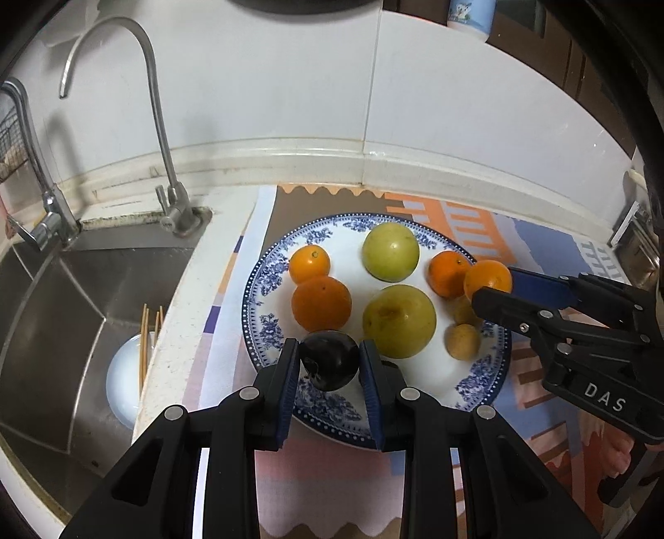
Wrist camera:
the small dark round fruit breadth	27 mm.
the blue-and-white plate vs the small dark round fruit nearer camera	The small dark round fruit.
